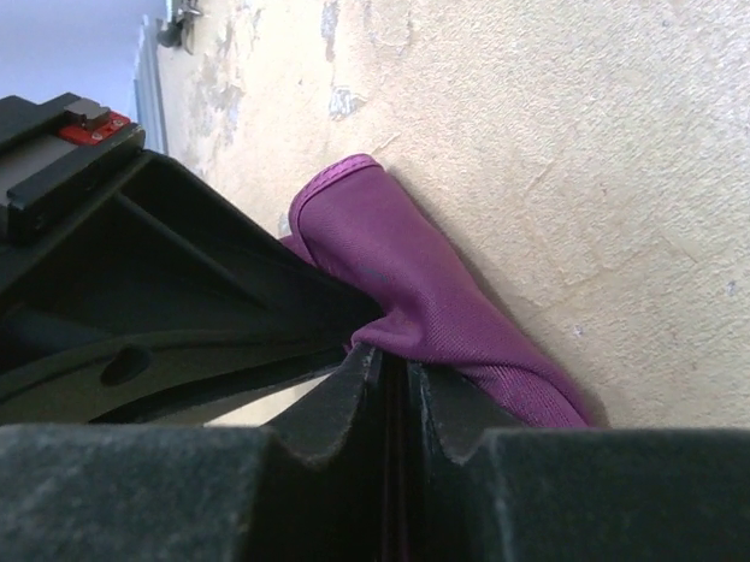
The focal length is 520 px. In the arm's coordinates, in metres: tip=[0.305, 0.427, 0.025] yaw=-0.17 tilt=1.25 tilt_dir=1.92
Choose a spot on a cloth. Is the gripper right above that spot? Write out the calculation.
Cloth: at (364, 236)
Going straight down, the gripper lands at: (395, 335)
Gap right in the image ≈ 0.003 m
Gap up in the image ≈ 0.027 m
Image right, in the arm's axes = (cos(yaw), sin(yaw)) = (cos(-0.17), sin(-0.17)) = (0.986, -0.169)
Image up, in the arm's axes = (-sin(yaw), cos(yaw)) = (0.169, 0.986)
Move = gap right · image right + gap up · image up = 0.003 · (0.986, -0.169) + 0.027 · (0.169, 0.986) = (0.008, 0.026) m
Target = tip + move = (0.305, 0.427) + (0.008, 0.026) = (0.313, 0.453) m
Distance to move = √(0.008² + 0.026²) = 0.027 m
Lined up (within 0.02 m)? 0.027 ≥ 0.02, so no
